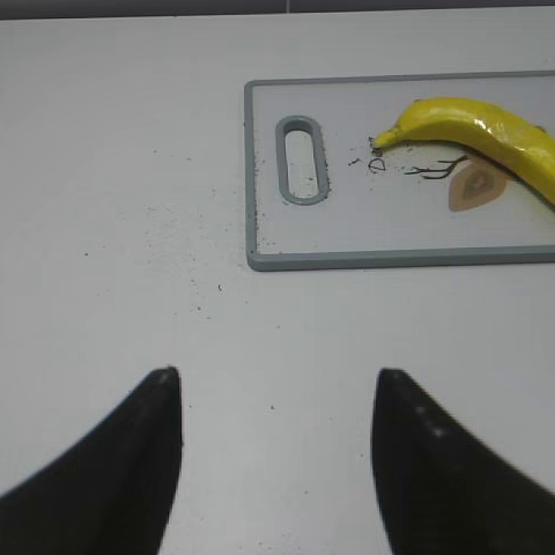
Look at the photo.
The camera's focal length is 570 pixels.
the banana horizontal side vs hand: right
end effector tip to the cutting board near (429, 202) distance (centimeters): 35.5
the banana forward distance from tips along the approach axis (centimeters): 35.8
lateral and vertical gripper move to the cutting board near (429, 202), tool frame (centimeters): right: 12.3; down: 4.0
